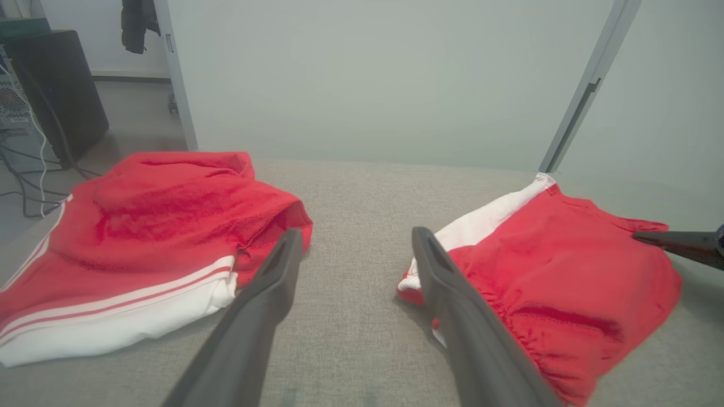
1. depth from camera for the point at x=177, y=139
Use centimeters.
147.0 centimeters
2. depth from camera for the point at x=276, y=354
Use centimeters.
17.7 centimeters
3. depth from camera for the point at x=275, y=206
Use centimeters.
20.8 centimeters
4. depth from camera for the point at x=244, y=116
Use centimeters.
66.0 centimeters
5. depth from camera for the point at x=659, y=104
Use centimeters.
69.9 centimeters
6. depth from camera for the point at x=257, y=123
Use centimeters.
67.1 centimeters
